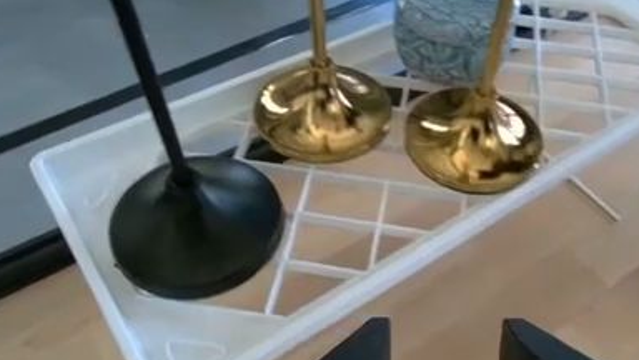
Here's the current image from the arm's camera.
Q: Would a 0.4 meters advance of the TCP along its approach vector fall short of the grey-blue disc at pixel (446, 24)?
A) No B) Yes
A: A) No
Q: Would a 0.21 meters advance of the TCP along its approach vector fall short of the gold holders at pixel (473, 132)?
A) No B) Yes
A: A) No
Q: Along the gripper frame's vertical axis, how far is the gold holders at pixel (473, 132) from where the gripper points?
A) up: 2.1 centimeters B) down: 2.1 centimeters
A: A) up: 2.1 centimeters
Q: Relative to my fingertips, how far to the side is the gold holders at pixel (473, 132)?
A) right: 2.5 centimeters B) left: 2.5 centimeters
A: A) right: 2.5 centimeters
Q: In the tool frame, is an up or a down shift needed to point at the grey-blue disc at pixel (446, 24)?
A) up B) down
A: A) up
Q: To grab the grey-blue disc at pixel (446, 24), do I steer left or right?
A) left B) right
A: B) right
